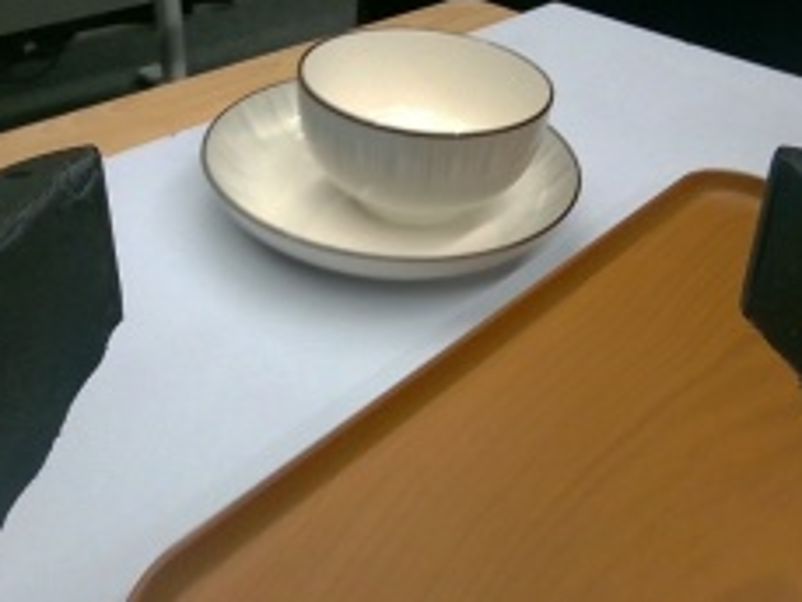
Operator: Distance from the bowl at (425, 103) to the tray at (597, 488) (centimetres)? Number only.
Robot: 21.5
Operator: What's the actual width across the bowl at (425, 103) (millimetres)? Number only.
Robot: 102
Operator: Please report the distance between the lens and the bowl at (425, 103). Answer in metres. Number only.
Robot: 0.394
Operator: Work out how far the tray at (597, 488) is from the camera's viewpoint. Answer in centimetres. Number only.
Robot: 24.6
